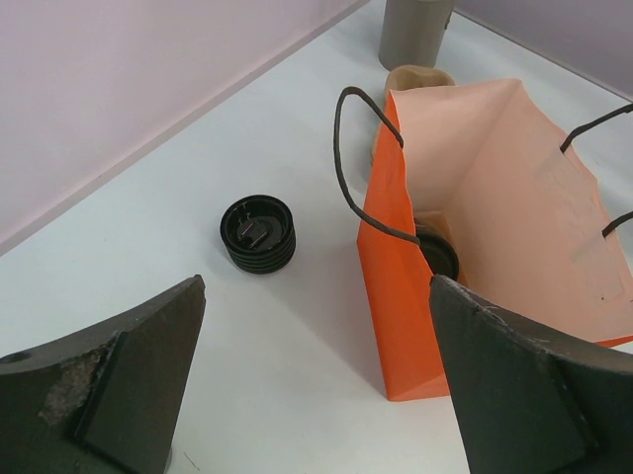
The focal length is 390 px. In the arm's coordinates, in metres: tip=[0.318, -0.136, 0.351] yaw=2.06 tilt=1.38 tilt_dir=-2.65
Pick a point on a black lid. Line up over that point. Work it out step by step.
Black lid: pixel (255, 226)
Spot straight below the gripper: (324, 394)
Gap right in the image: about -0.086 m
Gap up in the image: about 0.199 m
Image right, in the arm's axes = (cos(yaw), sin(yaw)) = (cos(2.06), sin(2.06)) = (-0.470, 0.883)
Image up, in the arm's axes = (-sin(yaw), cos(yaw)) = (-0.883, -0.470)
Move = gap right * image right + gap up * image up = -0.086 * (-0.470, 0.883) + 0.199 * (-0.883, -0.470) = (-0.135, -0.169) m
New position = tip + move = (0.318, -0.136) + (-0.135, -0.169) = (0.183, -0.305) m
Length of the move = sqrt((-0.135)^2 + (-0.169)^2) = 0.216 m
Already lined up (within 0.02 m)? 0.216 >= 0.02, so no
